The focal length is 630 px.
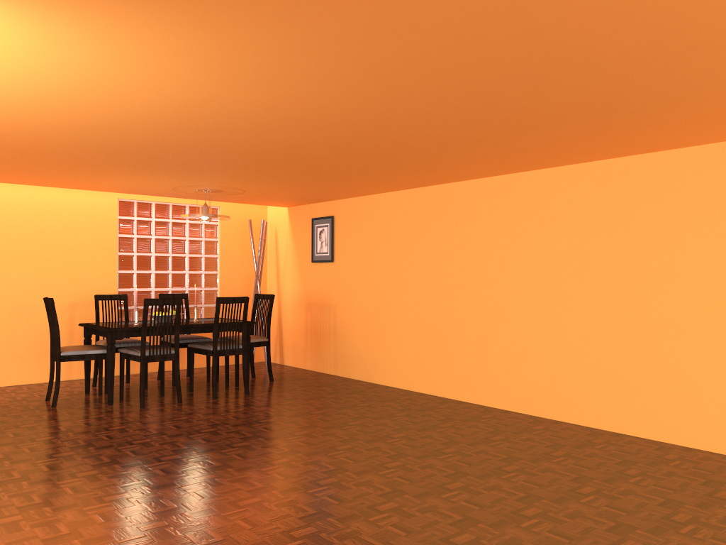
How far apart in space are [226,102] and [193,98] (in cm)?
14

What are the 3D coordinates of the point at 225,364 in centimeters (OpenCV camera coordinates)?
(-119, 80, 545)

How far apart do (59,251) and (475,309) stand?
3794mm

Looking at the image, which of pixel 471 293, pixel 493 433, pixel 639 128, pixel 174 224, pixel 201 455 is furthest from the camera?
pixel 174 224

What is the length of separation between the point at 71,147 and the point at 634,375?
3622mm

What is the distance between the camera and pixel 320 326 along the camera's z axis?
636 centimetres

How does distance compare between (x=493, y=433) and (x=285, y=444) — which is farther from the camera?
(x=493, y=433)

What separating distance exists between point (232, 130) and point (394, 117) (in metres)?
0.87

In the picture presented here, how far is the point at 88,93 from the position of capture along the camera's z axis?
2581 millimetres

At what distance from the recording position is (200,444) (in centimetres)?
361

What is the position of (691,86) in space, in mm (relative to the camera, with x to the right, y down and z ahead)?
(1284, -727, 2456)

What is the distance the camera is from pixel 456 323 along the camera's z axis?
195 inches

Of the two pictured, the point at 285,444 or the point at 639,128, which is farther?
the point at 285,444

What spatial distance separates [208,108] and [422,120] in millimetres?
998

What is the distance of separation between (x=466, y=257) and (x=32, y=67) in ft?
11.0

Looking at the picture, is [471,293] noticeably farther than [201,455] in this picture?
Yes

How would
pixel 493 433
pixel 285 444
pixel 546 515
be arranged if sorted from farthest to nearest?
1. pixel 493 433
2. pixel 285 444
3. pixel 546 515

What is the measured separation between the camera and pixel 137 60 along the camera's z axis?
2188mm

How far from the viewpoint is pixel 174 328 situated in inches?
197

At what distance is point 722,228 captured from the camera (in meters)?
3.46

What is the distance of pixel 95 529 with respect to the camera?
2392 millimetres

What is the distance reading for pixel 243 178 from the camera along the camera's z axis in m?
4.81

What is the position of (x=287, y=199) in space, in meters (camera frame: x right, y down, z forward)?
(-0.74, -0.71, 6.14)
